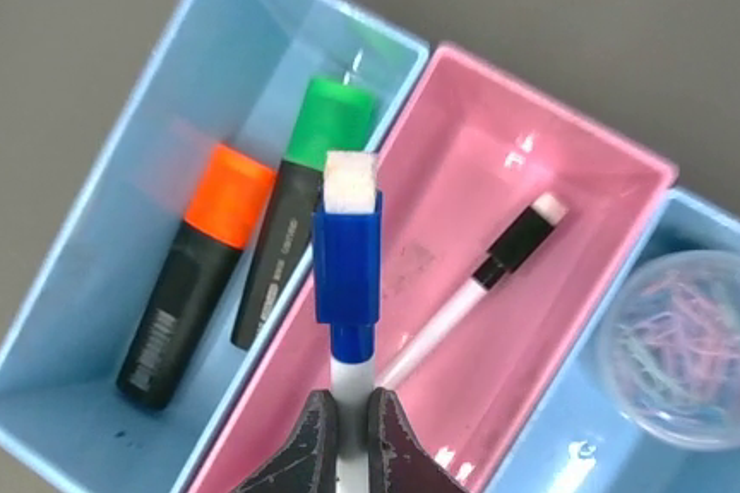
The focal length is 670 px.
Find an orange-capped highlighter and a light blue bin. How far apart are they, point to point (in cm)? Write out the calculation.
Orange-capped highlighter: pixel (225, 209), depth ≈ 25.1 cm
Light blue bin: pixel (250, 29), depth ≈ 23.3 cm
Difference in the image plane ≈ 6.2 cm
Depth difference = 25.1 - 23.3 = 1.8 cm
Straight-line distance = √(difference in the image plane² + depth difference²) = √(6.2² + 1.8²) = 6.5 cm
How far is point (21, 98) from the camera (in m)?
0.282
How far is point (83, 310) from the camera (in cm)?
23.5
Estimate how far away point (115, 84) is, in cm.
27.6
